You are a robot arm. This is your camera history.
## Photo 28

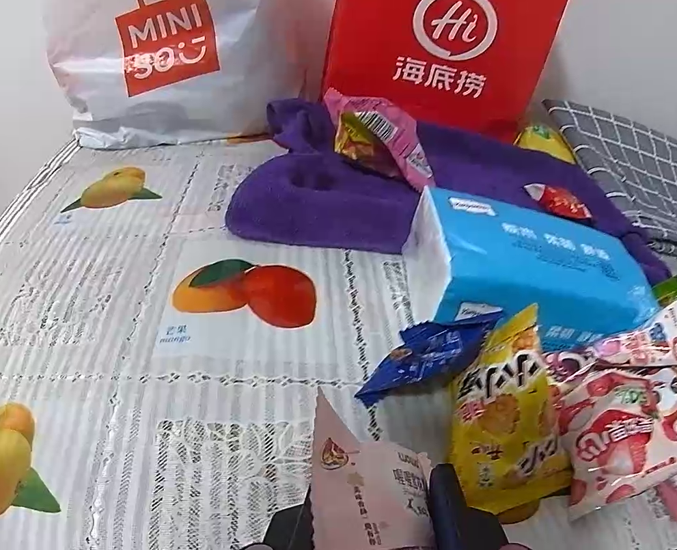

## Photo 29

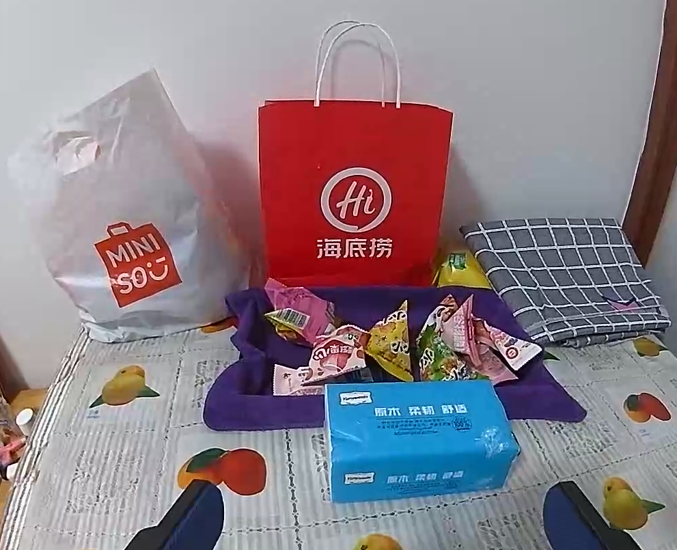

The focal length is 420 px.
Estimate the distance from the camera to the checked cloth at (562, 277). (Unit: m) around 0.592 metres
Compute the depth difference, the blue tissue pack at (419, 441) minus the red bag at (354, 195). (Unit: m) around -0.208 metres
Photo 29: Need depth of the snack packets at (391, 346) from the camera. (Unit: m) around 0.432 metres
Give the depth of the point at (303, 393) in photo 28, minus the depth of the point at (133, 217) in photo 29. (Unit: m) -0.237 metres
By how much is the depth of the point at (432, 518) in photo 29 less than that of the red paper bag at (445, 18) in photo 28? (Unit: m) 0.065 metres
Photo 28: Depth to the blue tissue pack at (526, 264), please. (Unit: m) around 0.200 metres
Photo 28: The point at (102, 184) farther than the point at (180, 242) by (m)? around 0.054 metres
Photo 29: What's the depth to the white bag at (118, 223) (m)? around 0.430 metres
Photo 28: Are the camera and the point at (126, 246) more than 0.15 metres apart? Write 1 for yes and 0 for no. 1
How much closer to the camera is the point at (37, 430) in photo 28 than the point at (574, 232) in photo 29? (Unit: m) 0.490 metres
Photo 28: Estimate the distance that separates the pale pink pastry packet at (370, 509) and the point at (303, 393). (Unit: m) around 0.110 metres
